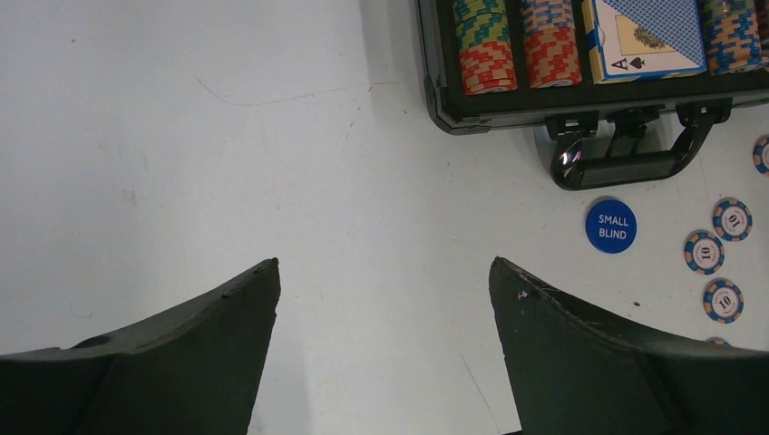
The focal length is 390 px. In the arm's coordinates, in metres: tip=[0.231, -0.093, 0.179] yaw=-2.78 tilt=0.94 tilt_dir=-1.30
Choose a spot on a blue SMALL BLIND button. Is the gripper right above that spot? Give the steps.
Blue SMALL BLIND button: at (609, 226)
Going straight down, the gripper lands at: (358, 255)
Error right in the picture ≈ 0.226 m
Error up in the picture ≈ 0.025 m
Picture right, in the arm's axes = (cos(yaw), sin(yaw)) = (cos(-2.78), sin(-2.78)) = (-0.935, -0.354)
Picture up, in the arm's axes = (-sin(yaw), cos(yaw)) = (0.354, -0.935)
Move = error right × picture right + error up × picture up = 0.226 × (-0.935, -0.354) + 0.025 × (0.354, -0.935) = (-0.202, -0.103) m
Target = tip + move = (0.231, -0.093) + (-0.202, -0.103) = (0.029, -0.196) m
Distance to move = √((-0.202)² + (-0.103)²) = 0.227 m
Lined up (within 0.02 m)? 0.227 ≥ 0.02, so no
